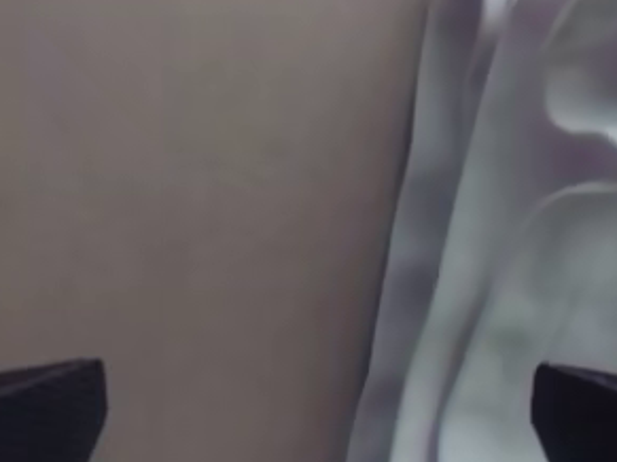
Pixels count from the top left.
* **distance camera to the surface at (126, 376):** 6 inches
* **the surface at (24, 73) ↔ the surface at (100, 168) distance:** 1 inch
* **depth of the surface at (278, 342):** 6 inches
* **real distance the surface at (369, 244) to the surface at (56, 259):** 3 inches
* **the surface at (24, 73) depth value:** 5 inches
